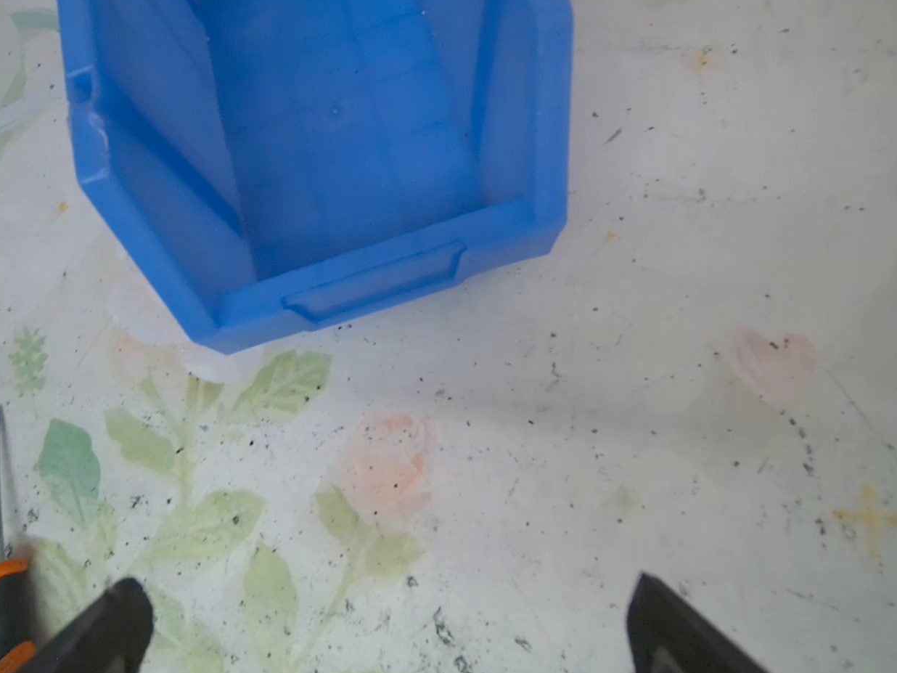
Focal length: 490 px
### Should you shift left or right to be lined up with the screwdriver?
left

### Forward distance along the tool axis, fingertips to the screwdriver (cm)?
around 7.8 cm

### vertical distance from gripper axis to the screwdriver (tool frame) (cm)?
down by 12.1 cm

